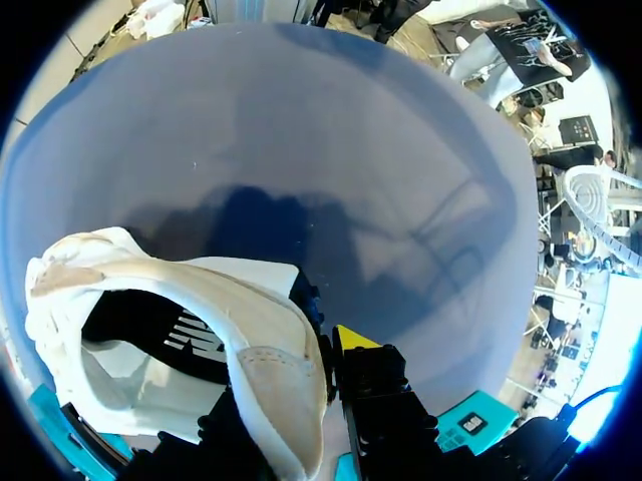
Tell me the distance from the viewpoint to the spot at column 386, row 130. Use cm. 19.8 centimeters.
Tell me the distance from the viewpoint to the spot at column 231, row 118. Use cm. 15.8 centimeters.
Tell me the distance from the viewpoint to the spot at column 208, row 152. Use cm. 15.6 centimeters.
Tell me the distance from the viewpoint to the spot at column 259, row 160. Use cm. 16.8 centimeters.
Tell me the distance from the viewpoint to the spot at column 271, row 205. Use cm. 17.3 centimeters.
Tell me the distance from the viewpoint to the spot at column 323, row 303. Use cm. 19.0 centimeters.
